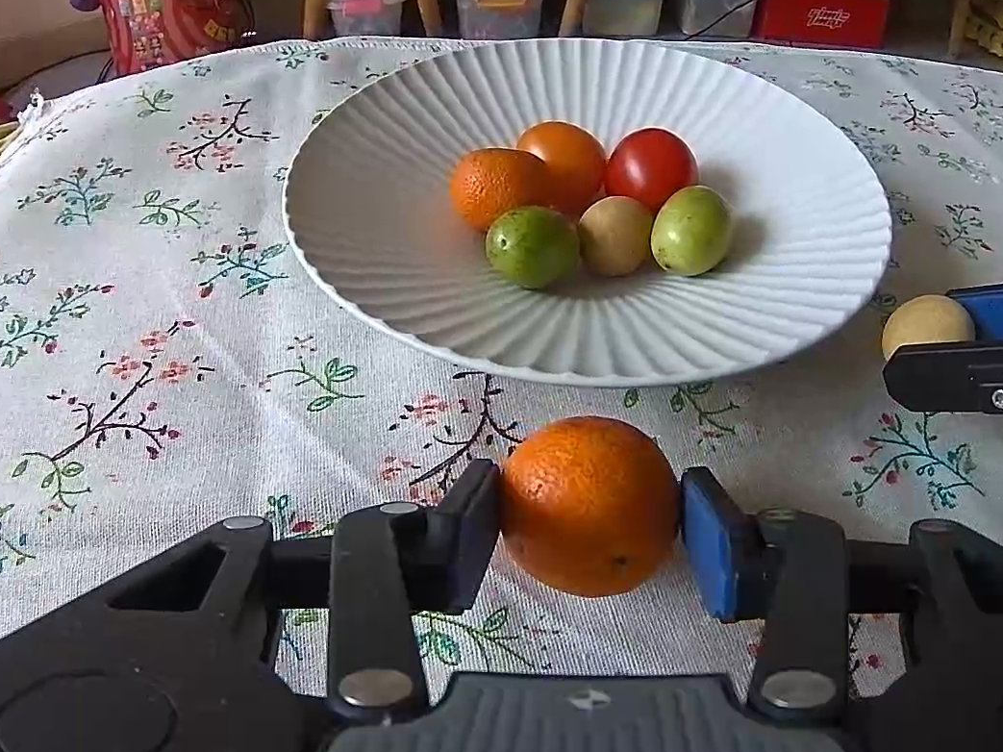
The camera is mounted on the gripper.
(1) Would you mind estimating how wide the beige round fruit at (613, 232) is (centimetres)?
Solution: Around 2.4 centimetres, I'd say.
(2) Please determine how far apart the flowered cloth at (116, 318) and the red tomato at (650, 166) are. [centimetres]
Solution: Roughly 20.4 centimetres in a straight line.
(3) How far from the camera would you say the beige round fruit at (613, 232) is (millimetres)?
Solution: About 237 millimetres from the camera.
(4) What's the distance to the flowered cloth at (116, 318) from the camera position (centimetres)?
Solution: Around 22.0 centimetres.
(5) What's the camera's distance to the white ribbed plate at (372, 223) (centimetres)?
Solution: Roughly 23.5 centimetres from the viewpoint.
